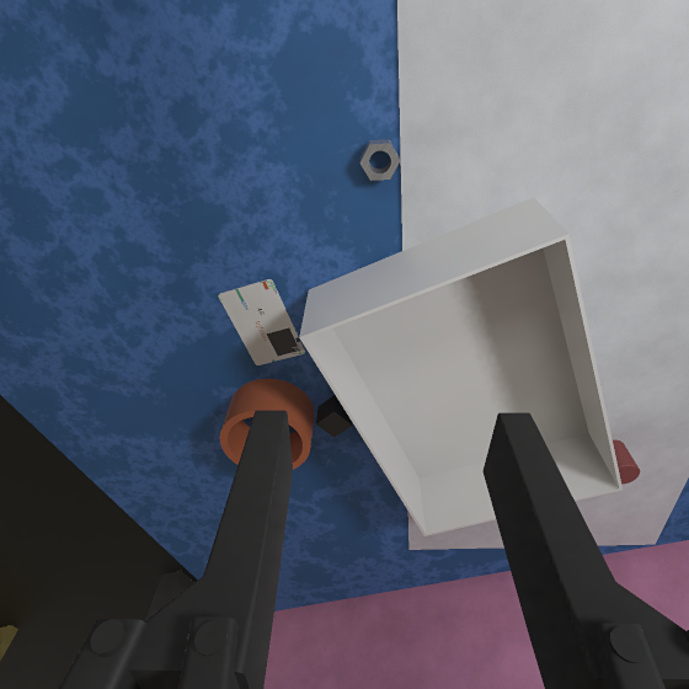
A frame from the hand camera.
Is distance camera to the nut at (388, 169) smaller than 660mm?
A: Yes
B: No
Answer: A
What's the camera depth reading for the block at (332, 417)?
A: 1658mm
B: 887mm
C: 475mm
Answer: C
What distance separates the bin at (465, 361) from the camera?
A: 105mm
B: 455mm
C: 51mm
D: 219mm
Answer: B
